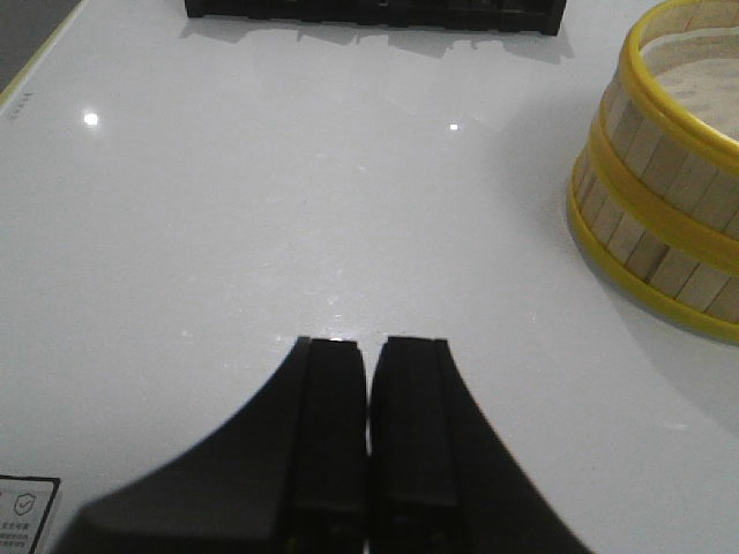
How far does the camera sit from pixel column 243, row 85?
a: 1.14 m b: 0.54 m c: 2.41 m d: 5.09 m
b
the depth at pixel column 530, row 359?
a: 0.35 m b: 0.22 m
a
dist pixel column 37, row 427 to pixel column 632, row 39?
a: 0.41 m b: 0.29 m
a
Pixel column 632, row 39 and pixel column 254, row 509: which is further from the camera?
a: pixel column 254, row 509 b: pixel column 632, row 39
b
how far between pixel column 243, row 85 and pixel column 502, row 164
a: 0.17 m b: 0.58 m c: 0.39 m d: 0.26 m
d
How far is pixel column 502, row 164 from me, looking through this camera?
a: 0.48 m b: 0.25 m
a
